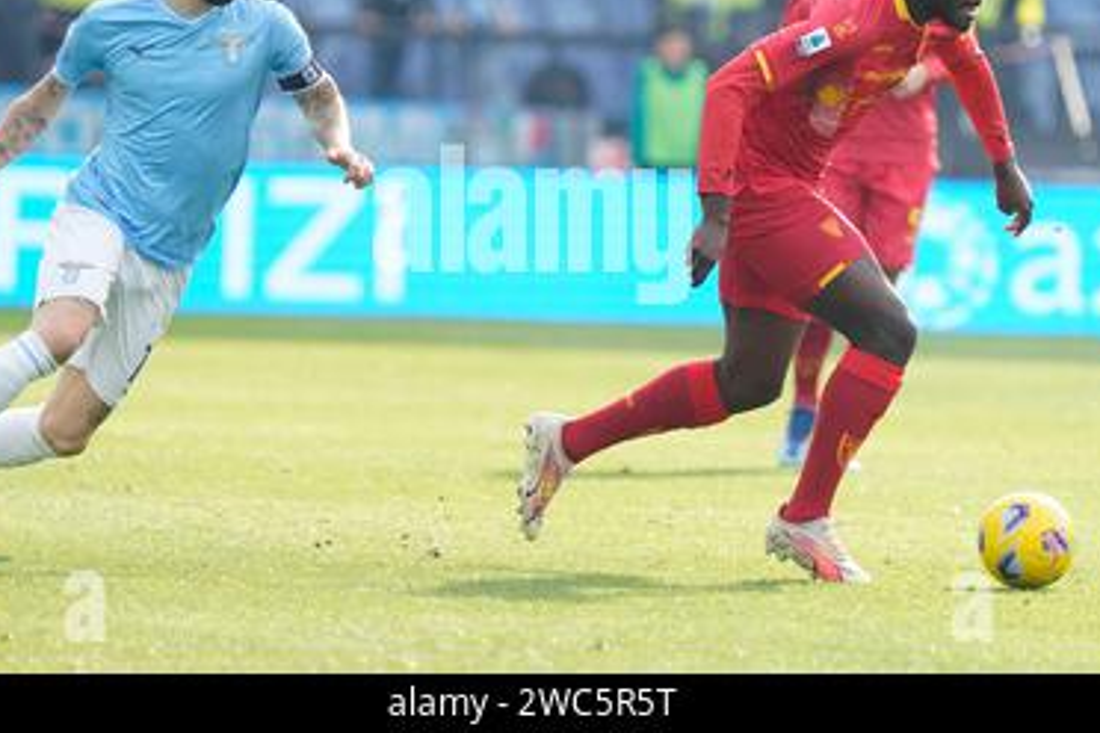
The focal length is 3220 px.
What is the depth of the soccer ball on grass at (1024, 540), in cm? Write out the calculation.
Edges: (976, 542), (1073, 542)
Physical span: about 28.2 cm
Span in the image = 1073 - 976 = 97 px
Distance from the camera = focal length * physical span / span in the image = 3220 * 28.2 / 97 = 936.1 cm
